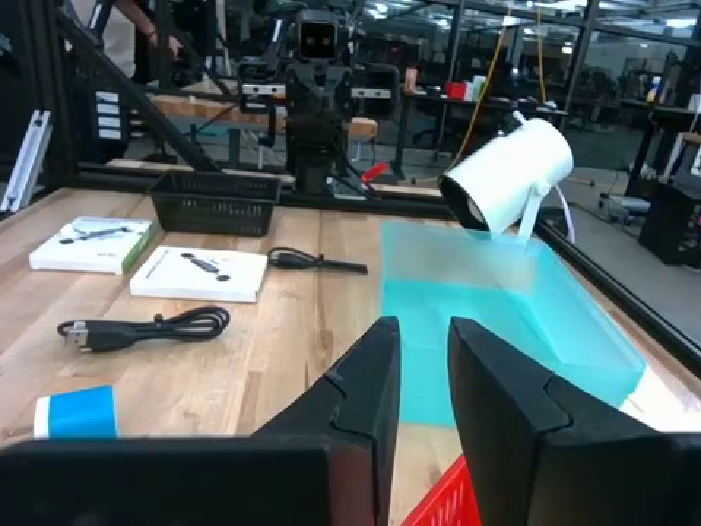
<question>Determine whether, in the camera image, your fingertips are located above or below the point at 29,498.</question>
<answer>above</answer>
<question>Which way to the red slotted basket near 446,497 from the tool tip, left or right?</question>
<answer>right</answer>
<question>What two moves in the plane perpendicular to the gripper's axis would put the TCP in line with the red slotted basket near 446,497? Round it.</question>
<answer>2 centimeters right / 12 centimeters down</answer>
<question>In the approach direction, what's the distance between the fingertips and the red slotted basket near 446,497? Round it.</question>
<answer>approx. 7 centimeters</answer>
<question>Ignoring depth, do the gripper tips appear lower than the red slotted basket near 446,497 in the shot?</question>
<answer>no</answer>
